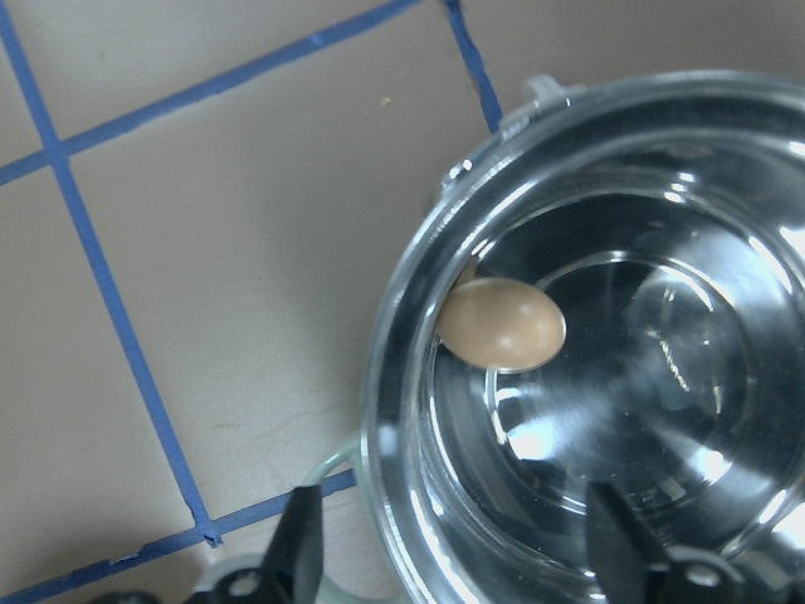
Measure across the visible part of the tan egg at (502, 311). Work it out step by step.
Physical size ≈ 4.1 cm
Opposite edges: (497, 368), (505, 280)
Size in pixels = sqrt((505 - 497)^2 + (368 - 280)^2) = 88 px
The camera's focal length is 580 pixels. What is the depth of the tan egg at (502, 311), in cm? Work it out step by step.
Depth = focal length * physical size / size in pixels = 580 * 4.1 / 88 = 27.0 cm
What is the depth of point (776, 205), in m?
0.24
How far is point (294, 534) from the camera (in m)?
0.13
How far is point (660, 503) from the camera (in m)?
0.29
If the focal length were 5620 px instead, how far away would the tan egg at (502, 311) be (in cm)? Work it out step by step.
Depth = focal length * physical size / size in pixels = 5620 * 4.1 / 88 = 261.8 cm
